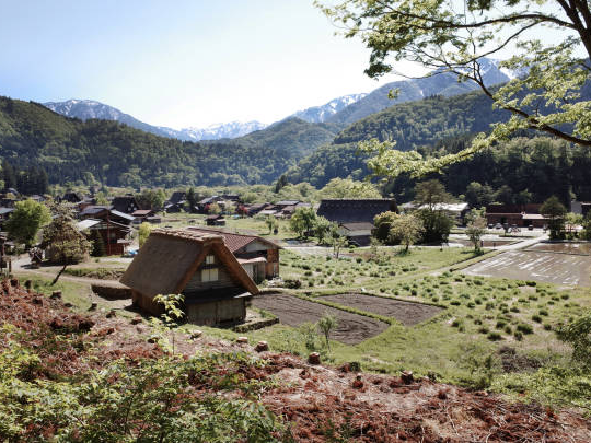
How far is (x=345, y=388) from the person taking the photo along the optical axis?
7.76 meters

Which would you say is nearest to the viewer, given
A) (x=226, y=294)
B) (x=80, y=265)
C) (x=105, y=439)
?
(x=105, y=439)

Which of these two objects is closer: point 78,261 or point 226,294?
point 226,294

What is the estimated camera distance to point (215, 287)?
17.3 m

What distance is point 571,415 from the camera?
6.56 metres

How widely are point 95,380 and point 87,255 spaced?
92.2 ft

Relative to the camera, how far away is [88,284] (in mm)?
21829

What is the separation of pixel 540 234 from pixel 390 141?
71.7 m

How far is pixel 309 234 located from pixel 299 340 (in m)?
52.6

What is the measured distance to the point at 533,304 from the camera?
2356 cm

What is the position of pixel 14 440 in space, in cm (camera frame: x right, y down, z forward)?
(-308, 240, 400)

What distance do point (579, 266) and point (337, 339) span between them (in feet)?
113

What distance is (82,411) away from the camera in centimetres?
376

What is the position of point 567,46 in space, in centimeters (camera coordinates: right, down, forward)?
(546, -351, 711)

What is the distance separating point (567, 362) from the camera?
12.7 metres

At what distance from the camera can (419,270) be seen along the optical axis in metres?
37.8

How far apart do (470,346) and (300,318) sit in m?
8.77

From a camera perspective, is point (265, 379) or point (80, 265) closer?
point (265, 379)

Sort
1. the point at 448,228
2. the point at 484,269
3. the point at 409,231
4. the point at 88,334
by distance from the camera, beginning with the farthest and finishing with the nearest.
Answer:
the point at 448,228 > the point at 409,231 > the point at 484,269 > the point at 88,334

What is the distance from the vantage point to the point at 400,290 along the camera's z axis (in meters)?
28.6

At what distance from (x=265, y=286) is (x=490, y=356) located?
18.9m

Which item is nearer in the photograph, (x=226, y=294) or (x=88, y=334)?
(x=88, y=334)

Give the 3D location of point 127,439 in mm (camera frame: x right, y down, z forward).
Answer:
(-1666, 2164, 3601)
